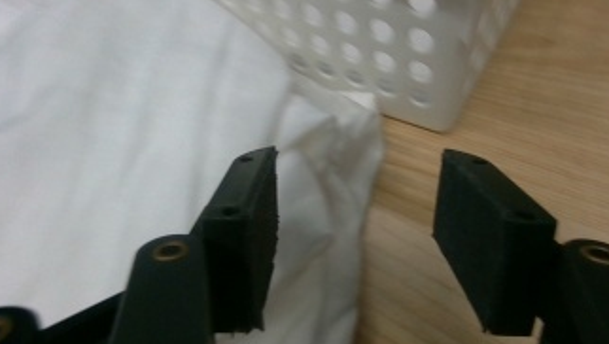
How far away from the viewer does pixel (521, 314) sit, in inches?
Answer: approx. 3 in
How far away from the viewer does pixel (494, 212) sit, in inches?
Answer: approx. 3 in
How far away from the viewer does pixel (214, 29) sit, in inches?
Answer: approx. 8 in
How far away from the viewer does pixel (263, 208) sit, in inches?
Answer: approx. 3 in
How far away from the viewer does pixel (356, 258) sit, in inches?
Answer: approx. 6 in
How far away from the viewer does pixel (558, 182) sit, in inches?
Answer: approx. 6 in
